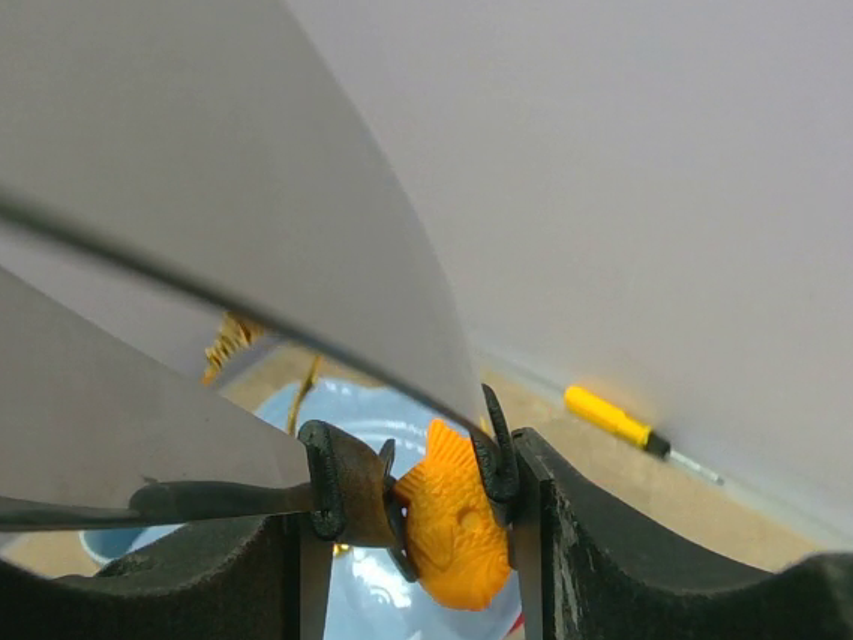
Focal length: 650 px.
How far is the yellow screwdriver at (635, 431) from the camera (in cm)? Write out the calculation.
True size: about 13.4 cm
Endpoints: (565, 394), (720, 477)
Apparent size = sqrt((720 - 565)^2 + (477 - 394)^2) = 176 px
Depth = focal length * true size / apparent size = 650 * 13.4 / 176 = 49.5 cm
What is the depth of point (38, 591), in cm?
3.6
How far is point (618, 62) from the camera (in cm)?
36.9
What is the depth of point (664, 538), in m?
0.08
